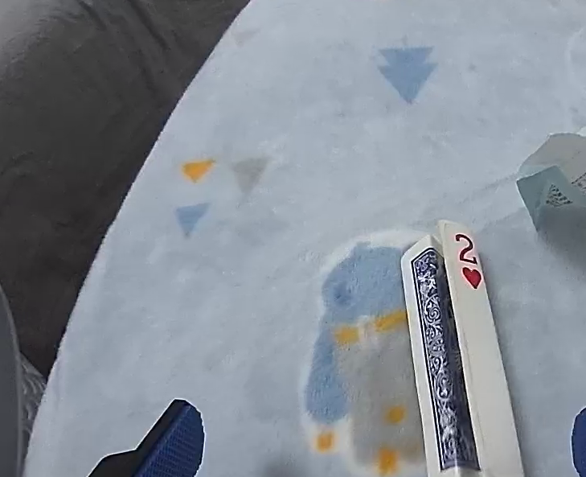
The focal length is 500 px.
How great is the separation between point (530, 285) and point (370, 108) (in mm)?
118

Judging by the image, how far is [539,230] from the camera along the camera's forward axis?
170 mm

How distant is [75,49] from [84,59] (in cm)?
1.7

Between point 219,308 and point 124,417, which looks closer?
point 124,417

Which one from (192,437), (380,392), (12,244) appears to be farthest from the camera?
(12,244)

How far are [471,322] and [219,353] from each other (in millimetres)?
84

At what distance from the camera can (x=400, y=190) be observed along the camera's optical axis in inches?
7.69

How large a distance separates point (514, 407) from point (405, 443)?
35 mm

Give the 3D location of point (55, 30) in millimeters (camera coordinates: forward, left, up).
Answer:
(466, 271, 227)

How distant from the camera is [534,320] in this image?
5.83 inches

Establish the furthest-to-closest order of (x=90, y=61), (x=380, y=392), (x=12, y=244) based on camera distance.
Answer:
(x=90, y=61)
(x=12, y=244)
(x=380, y=392)

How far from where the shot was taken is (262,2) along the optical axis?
0.341 meters

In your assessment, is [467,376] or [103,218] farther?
[103,218]

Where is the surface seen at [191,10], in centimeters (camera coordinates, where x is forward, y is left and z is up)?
(68.4, 16.6, 34.3)

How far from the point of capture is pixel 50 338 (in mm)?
485

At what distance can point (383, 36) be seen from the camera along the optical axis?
27.8 cm

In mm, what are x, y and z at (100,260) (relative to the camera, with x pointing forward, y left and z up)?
(203, 84, -8)

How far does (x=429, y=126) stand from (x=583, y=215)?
82mm

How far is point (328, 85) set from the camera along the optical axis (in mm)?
251

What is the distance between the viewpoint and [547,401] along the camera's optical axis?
13.0 centimetres

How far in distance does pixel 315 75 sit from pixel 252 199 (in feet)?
0.308

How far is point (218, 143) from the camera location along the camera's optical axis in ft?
0.774

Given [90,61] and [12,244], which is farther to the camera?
[90,61]
